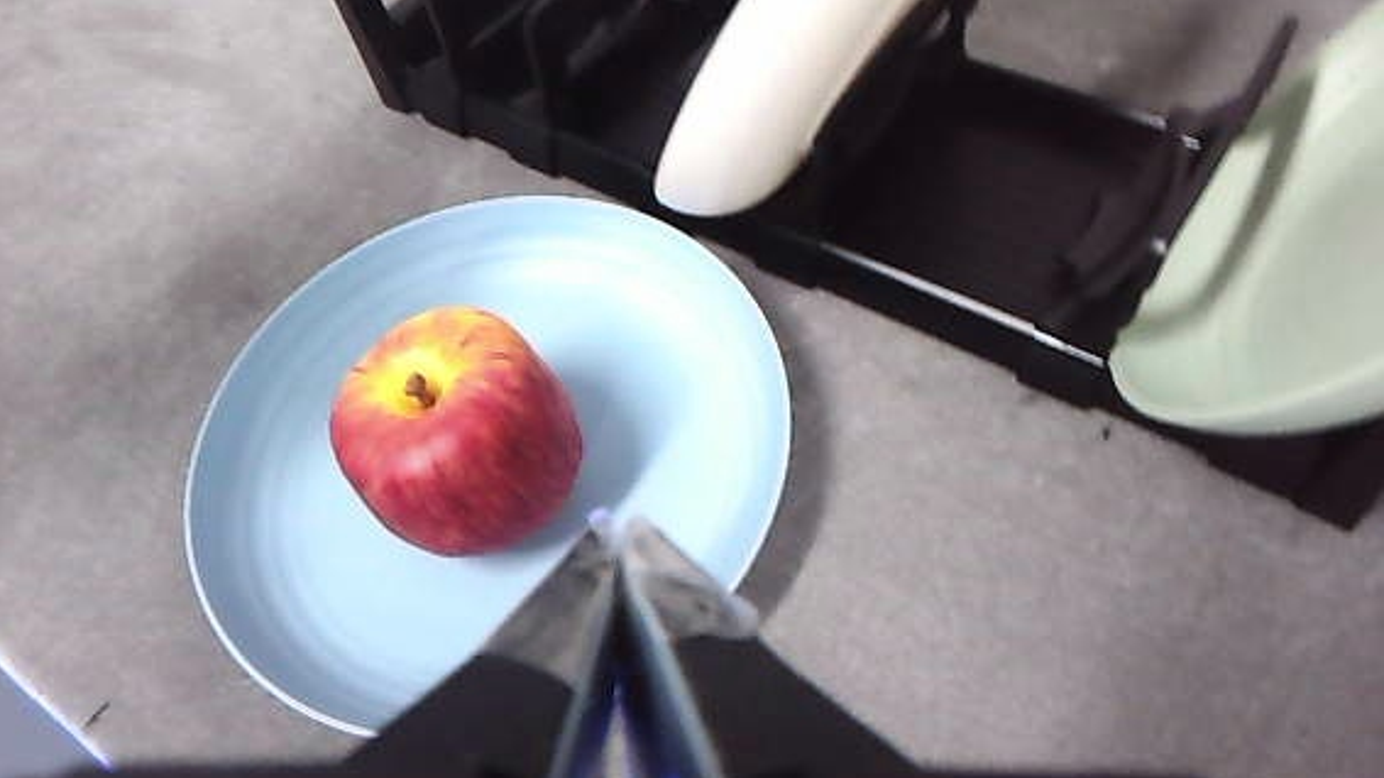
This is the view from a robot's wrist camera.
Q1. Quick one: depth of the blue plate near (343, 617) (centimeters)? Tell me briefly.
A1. Measured from the camera, the blue plate near (343, 617) is 34.8 centimeters away.

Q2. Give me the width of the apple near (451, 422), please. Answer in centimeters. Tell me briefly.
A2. The estimated width of the apple near (451, 422) is 6.3 centimeters.

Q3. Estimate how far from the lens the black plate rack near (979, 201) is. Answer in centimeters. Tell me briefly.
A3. From the viewpoint of this photo, the black plate rack near (979, 201) is 40.2 centimeters away.

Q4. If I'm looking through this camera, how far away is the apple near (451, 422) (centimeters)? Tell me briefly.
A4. The apple near (451, 422) has a depth from the camera of 30.3 centimeters.

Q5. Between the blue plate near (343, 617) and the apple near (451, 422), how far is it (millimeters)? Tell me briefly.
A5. The straight-line distance between the apple near (451, 422) and the blue plate near (343, 617) is 89 millimeters.

